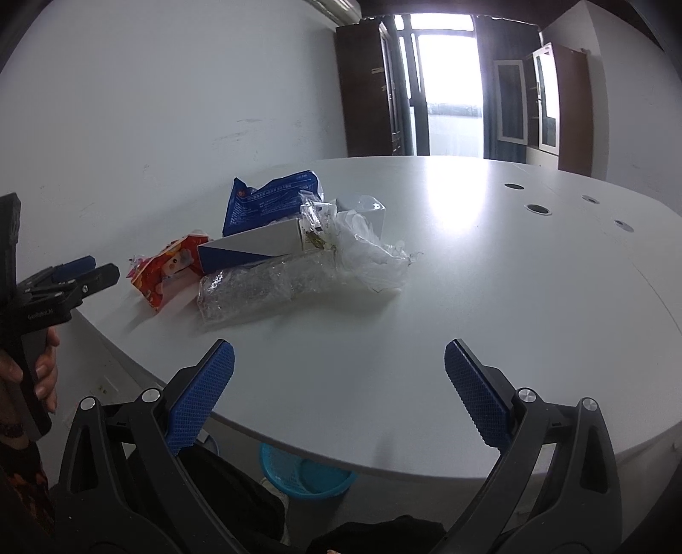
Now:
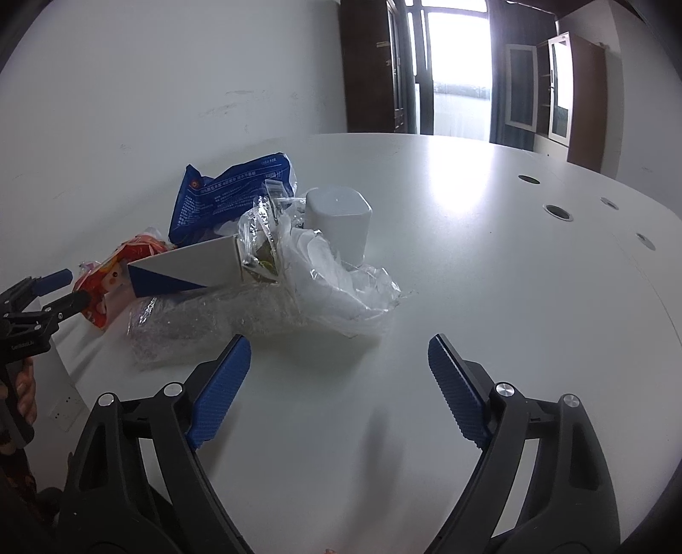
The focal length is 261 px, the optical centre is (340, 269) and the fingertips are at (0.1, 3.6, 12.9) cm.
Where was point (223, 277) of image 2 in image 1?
[287, 248]
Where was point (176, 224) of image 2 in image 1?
[229, 223]
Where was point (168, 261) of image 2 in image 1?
[238, 240]
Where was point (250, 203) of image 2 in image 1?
[291, 206]
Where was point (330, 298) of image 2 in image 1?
[367, 252]
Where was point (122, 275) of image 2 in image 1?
[181, 261]
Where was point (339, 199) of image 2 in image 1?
[360, 201]
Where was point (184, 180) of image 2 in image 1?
[233, 189]
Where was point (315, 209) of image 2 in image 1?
[345, 207]
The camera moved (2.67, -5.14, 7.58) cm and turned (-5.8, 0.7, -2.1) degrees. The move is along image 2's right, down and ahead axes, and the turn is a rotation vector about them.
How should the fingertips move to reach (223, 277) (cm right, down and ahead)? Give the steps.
Match in image 1: (287, 248)
Lens distortion: too large to triangulate
Depth ≈ 16.7 cm
Right of the camera ≈ -8.1 cm
Down from the camera ≈ 0.6 cm
From the fingertips = (right, down, depth) − fingertips = (-8.1, 0.6, 16.7) − (0.1, 3.6, 12.9) = (-8.2, -3.0, 3.8) cm
If I closed now, would that point be between the fingertips? no
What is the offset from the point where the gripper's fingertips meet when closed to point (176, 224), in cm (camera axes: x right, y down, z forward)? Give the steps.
Match in image 1: (229, 223)
Lens distortion: too large to triangulate
Depth ≈ 23.8 cm
Right of the camera ≈ -17.8 cm
Down from the camera ≈ -4.8 cm
From the fingertips = (right, down, depth) − fingertips = (-17.8, -4.8, 23.8) − (0.1, 3.6, 12.9) = (-17.9, -8.4, 10.9) cm
If I closed now, would that point be between the fingertips? no
